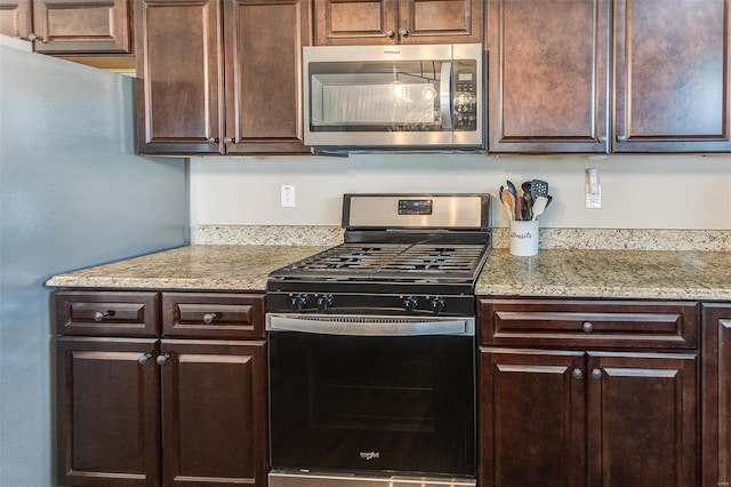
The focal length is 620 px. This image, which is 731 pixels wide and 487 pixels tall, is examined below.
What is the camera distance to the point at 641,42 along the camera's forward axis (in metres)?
2.15

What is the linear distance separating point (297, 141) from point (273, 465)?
1157 mm

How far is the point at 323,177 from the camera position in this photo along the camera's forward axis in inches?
106

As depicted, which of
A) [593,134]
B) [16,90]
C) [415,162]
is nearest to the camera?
[16,90]

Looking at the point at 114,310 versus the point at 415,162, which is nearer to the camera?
the point at 114,310

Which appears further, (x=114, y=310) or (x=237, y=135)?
(x=237, y=135)

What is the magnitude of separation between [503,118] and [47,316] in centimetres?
169

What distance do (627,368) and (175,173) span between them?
1946mm

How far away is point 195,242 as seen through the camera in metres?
2.81

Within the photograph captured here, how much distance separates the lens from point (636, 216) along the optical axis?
2.53 m

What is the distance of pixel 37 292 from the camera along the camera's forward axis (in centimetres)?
196

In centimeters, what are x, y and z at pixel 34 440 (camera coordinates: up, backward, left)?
(-63, -196, 105)

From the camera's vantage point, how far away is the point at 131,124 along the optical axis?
240 centimetres

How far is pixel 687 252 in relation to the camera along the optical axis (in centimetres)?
246

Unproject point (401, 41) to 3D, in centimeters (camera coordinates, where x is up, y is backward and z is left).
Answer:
(74, -227, -13)

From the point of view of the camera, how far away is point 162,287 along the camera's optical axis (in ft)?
6.44

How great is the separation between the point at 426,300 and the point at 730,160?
149cm

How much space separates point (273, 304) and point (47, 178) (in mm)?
832

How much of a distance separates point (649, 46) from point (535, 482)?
1509mm

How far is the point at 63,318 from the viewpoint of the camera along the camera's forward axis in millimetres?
2010

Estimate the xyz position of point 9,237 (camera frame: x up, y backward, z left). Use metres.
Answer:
(0.02, -1.84, 1.06)

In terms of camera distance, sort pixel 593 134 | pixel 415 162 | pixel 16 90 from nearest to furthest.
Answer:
1. pixel 16 90
2. pixel 593 134
3. pixel 415 162
